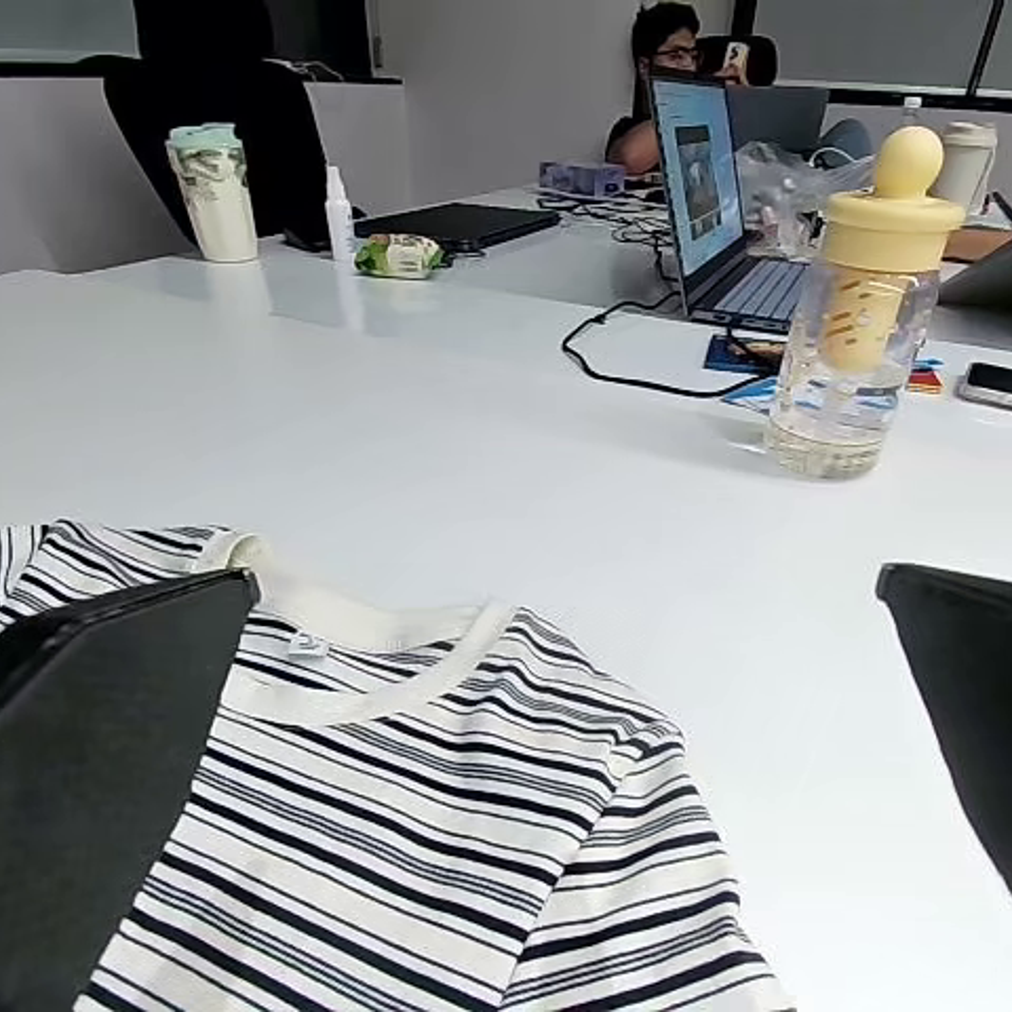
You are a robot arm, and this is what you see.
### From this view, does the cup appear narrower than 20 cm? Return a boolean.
True

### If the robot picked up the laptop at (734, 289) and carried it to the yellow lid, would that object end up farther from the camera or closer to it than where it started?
Closer

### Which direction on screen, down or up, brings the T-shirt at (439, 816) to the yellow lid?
Up

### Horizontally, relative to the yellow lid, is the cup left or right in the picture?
Left

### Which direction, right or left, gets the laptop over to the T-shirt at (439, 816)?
Left

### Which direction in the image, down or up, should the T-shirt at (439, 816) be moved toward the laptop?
Up

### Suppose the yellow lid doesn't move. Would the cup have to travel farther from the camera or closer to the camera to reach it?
Closer

